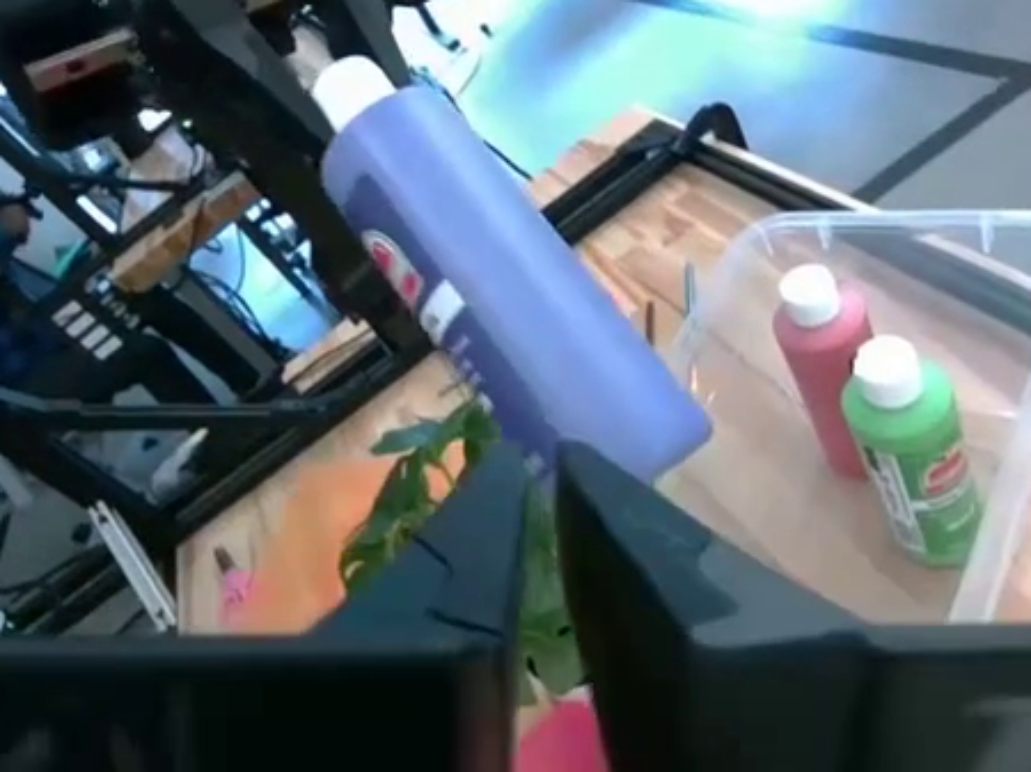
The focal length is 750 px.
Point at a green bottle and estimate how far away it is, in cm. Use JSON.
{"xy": [908, 463], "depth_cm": 36.2}
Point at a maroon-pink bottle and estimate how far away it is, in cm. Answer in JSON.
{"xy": [823, 372], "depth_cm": 42.2}
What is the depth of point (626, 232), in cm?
80.5
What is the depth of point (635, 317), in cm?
70.8
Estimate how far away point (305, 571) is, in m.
0.68
